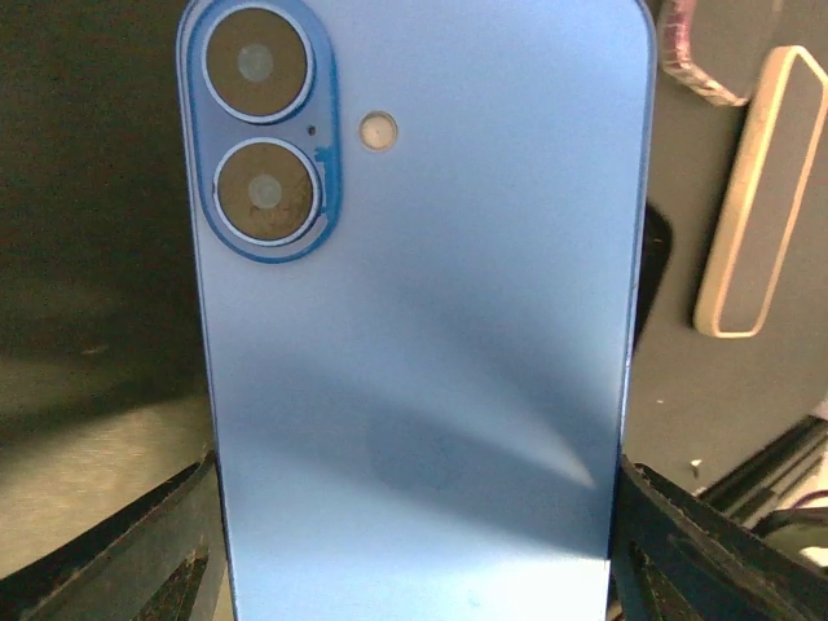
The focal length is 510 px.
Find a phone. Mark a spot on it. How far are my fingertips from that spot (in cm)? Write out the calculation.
Where the fingertips would meet: pixel (418, 490), depth ~ 9.6 cm
Phone: pixel (412, 168), depth ~ 7.4 cm
Forward = object depth - fingertip depth = 7.4 - 9.6 = -2.2 cm
Right of the fingertips ~ -0.1 cm
Down from the fingertips ~ -5.4 cm
Total distance = sqrt(forward**2 + right**2 + down**2) = sqrt((-2.2)**2 + (-0.1)**2 + (-5.4)**2) = 5.8 cm
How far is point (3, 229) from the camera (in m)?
0.09
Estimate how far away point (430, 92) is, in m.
0.07
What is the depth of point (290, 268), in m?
0.08
